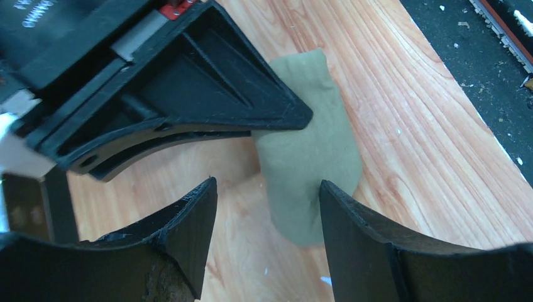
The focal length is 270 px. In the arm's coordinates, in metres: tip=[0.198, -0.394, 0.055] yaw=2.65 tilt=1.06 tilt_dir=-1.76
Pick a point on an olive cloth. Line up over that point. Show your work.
Olive cloth: at (308, 155)
Going straight down, the gripper lands at: (277, 185)
Gap right in the picture ≈ 0.016 m
Gap up in the picture ≈ 0.017 m
Picture right, in the arm's axes = (cos(yaw), sin(yaw)) = (cos(2.65), sin(2.65)) = (-0.882, 0.472)
Picture up, in the arm's axes = (-sin(yaw), cos(yaw)) = (-0.472, -0.882)
Move = gap right × picture right + gap up × picture up = 0.016 × (-0.882, 0.472) + 0.017 × (-0.472, -0.882) = (-0.022, -0.007) m
Target = tip + move = (0.198, -0.394) + (-0.022, -0.007) = (0.176, -0.401) m
Distance to move = √((-0.022)² + (-0.007)²) = 0.023 m
Lined up already (within 0.02 m)? 0.023 ≥ 0.02, so no
